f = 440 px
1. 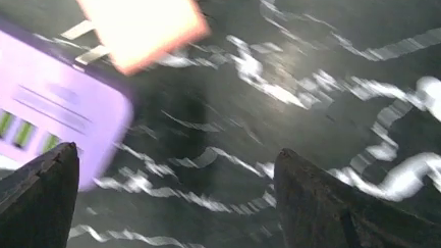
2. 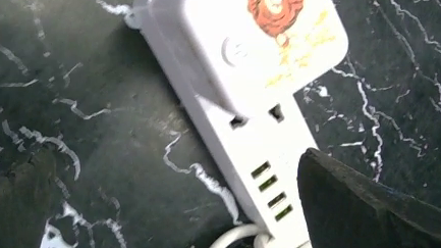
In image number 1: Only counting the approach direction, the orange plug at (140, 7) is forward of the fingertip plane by 3in.
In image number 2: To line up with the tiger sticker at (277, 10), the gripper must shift right.
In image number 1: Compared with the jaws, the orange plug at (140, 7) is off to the left.
